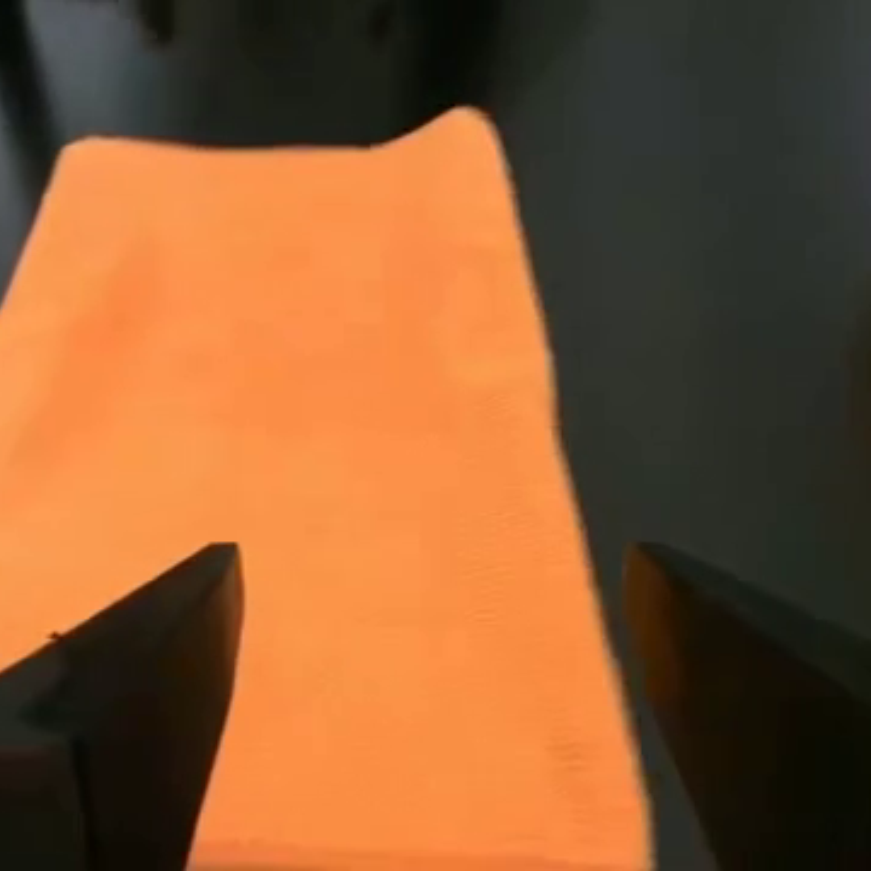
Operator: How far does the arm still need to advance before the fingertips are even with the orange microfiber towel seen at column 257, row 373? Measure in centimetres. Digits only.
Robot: 16
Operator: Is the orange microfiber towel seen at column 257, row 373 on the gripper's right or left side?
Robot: left
